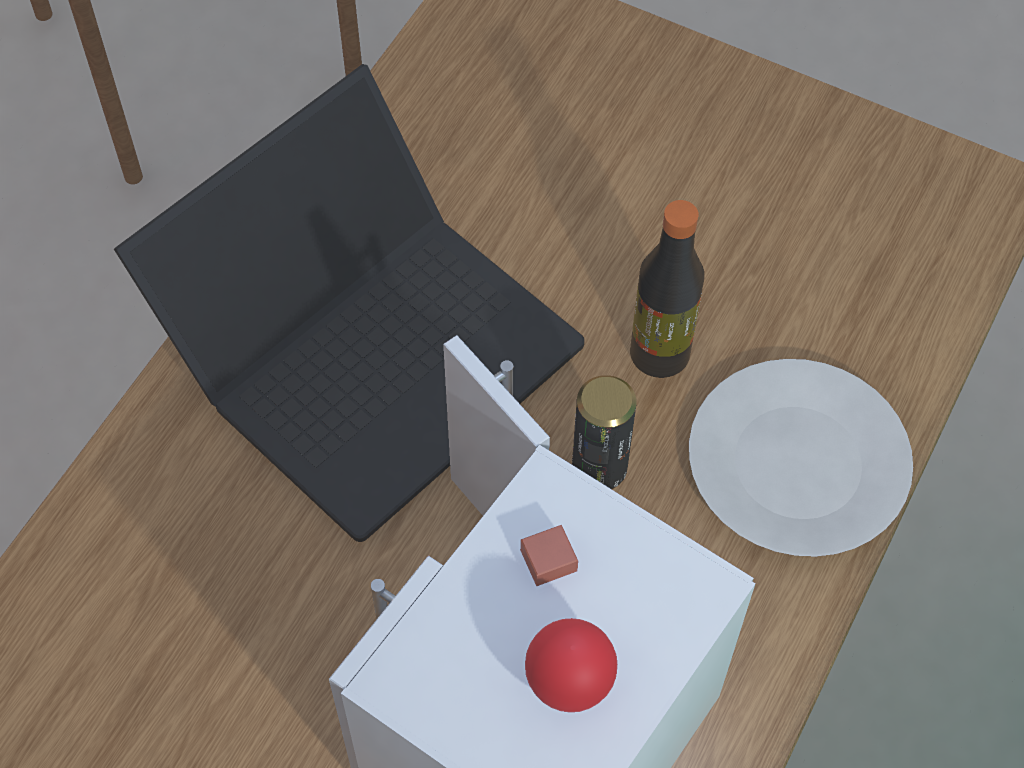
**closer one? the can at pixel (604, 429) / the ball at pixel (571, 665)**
The ball.

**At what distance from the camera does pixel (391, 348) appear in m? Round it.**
1.7 meters.

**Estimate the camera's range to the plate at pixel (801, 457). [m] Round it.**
1.6 meters.

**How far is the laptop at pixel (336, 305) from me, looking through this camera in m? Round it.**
1.7 meters.

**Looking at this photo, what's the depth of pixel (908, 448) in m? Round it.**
1.6 meters.

